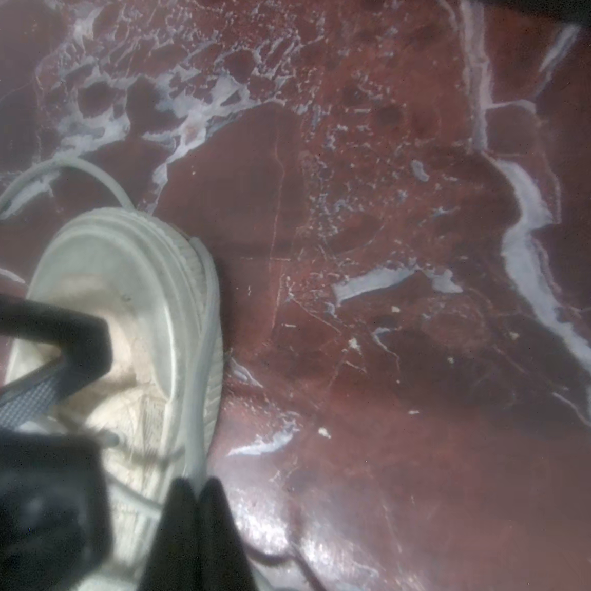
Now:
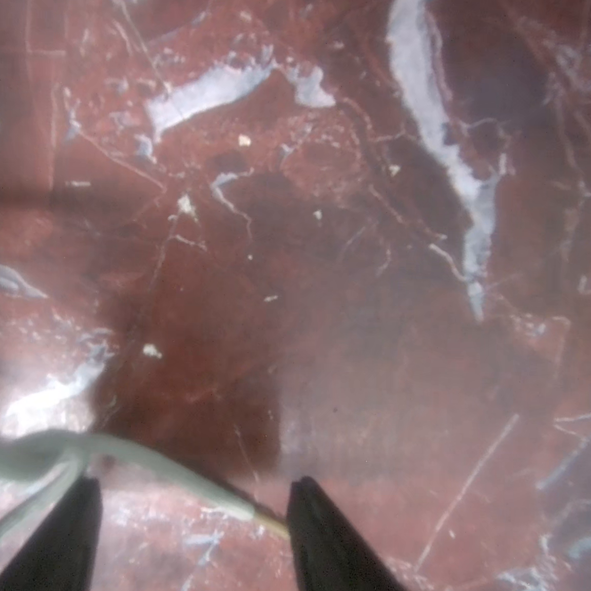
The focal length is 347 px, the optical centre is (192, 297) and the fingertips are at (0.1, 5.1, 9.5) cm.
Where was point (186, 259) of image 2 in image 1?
[352, 376]
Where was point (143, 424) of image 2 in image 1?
[314, 483]
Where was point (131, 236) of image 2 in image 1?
[317, 358]
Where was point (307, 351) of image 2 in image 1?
[443, 457]
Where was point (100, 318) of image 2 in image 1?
[293, 405]
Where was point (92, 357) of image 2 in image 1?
[285, 429]
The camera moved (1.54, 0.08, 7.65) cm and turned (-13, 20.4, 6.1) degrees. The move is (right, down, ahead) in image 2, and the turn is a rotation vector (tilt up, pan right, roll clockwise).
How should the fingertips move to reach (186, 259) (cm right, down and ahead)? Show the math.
In image 1: (352, 376)
Lens distortion: small
With the camera's turn undone = (352, 376) rotated by (13, -20.4, -6.1) degrees = (219, 283)
Disparity in x = 219 - 186 = 33 px
Pixels from centre = 219 - 192 = 27 px
Depth = (focal length * move right - pixels from centre * move ahead) / disparity = (347 * 1.54 - 27 * 7.65) / 33 = (534.38 - 206.55) / 33 = 327.83 / 33 = 9.9 cm
Right of the camera = (x - centre x) * depth / focal length = (186 - 192) * 9.9 / 347 = -0.2 cm
Down from the camera = (y - centre y) * depth / focal length = (259 - 297) * 9.9 / 347 = -1.1 cm
From the fingertips = (right, down, depth) - fingertips = (-0.2, -1.1, 9.9) - (0.1, 5.1, 9.5) = (-0.3, -6.2, 0.4) cm
Between the fingers? no
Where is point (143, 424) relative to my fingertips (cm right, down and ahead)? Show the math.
In image 1: (314, 483)
Lens distortion: small
With the camera's turn undone = (314, 483) rotated by (13, -20.4, -6.1) degrees = (193, 377)
Disparity in x = 193 - 143 = 50 px
Pixels from centre = 193 - 192 = 1 px
Depth = (focal length * move right - pixels from centre * move ahead) / disparity = (347 * 1.54 - 1 * 7.65) / 50 = (534.38 - 7.65) / 50 = 526.73 / 50 = 10.5 cm
Right of the camera: about -1.5 cm
Down from the camera: about 3.6 cm
From the fingertips = (right, down, depth) - fingertips = (-1.5, 3.6, 10.5) - (0.1, 5.1, 9.5) = (-1.6, -1.5, 1.0) cm
Between the fingers? no
